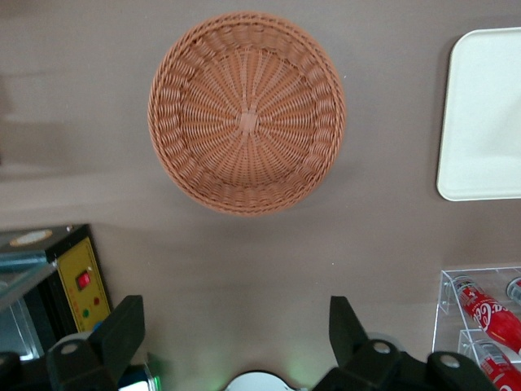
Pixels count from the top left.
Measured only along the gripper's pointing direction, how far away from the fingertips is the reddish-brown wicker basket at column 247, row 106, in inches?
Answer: 14.5 inches
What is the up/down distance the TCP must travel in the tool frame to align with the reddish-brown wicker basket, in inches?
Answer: 5.6 inches up
